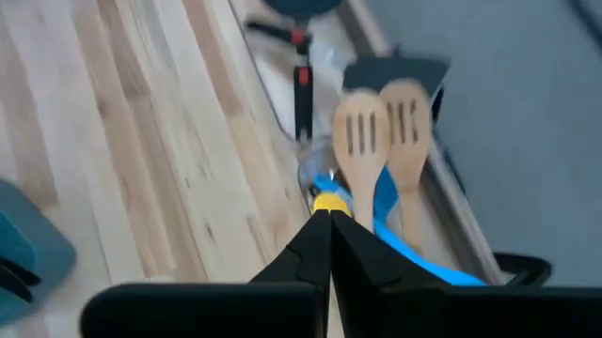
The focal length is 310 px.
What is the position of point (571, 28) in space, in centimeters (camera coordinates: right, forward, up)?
(125.5, 140.5, 65.7)

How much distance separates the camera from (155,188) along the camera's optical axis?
0.432 m

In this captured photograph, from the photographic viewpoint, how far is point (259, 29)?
43.5 cm

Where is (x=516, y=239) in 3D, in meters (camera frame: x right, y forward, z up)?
(0.872, 1.221, -0.283)

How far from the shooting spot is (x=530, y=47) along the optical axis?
1.390 m

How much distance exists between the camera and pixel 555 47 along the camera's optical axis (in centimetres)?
138.8

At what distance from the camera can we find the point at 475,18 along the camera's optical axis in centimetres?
142.5

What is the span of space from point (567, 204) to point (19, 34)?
176.3 centimetres

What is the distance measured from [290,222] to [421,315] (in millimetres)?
387

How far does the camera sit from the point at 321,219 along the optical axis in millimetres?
91

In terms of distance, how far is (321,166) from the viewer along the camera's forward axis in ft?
1.428

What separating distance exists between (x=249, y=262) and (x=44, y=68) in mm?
439

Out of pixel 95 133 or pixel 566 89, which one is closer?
pixel 95 133

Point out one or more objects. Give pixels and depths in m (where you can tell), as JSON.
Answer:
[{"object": "yellow plastic spoon", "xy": [330, 203]}, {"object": "pale slotted wooden spatulas", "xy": [382, 127], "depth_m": 0.318}]

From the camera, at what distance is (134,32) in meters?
0.481

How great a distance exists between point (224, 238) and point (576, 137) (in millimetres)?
1581

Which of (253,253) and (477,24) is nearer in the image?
(253,253)

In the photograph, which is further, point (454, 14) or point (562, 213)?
point (454, 14)
